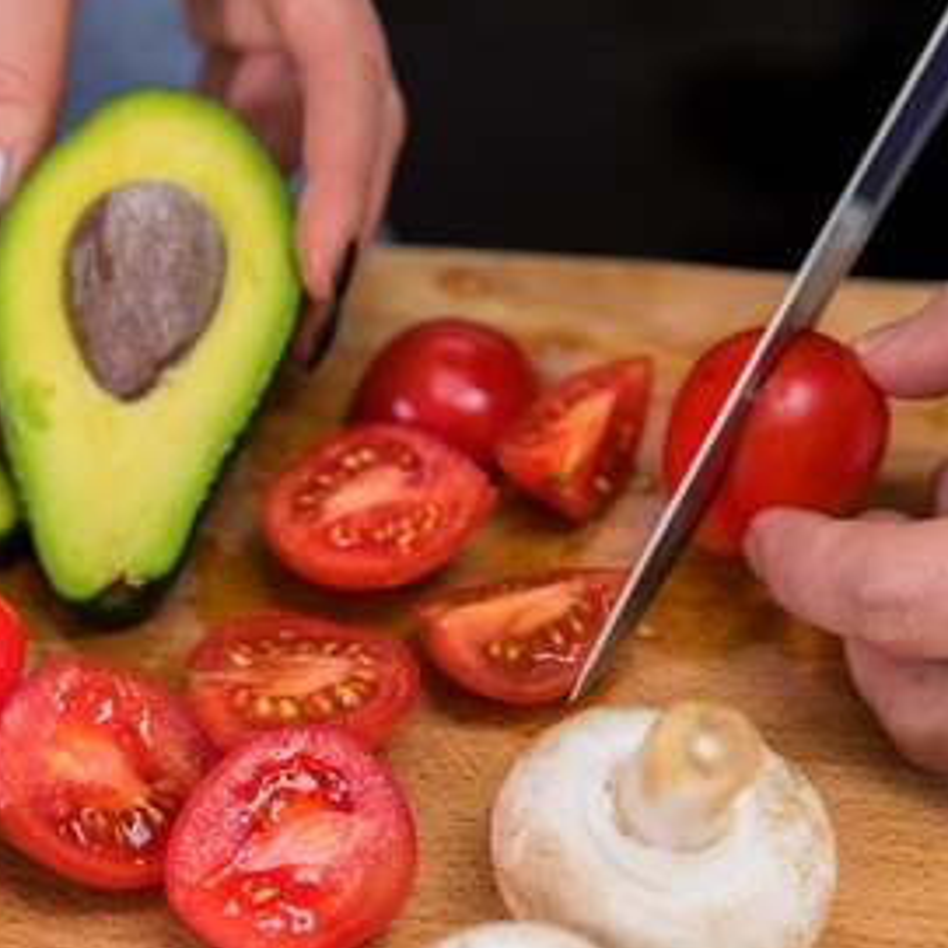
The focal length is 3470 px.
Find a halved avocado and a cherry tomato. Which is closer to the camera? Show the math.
Halved avocado: pixel (138, 337), depth ≈ 64.9 cm
Cherry tomato: pixel (292, 851), depth ≈ 57.9 cm
Compare the depths: 57.9 < 64.9
Closer: cherry tomato
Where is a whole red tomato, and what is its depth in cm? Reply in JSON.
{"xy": [781, 435], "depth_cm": 63.4}
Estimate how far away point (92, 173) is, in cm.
66.2
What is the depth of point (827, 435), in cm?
63.6
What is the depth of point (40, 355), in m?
0.652
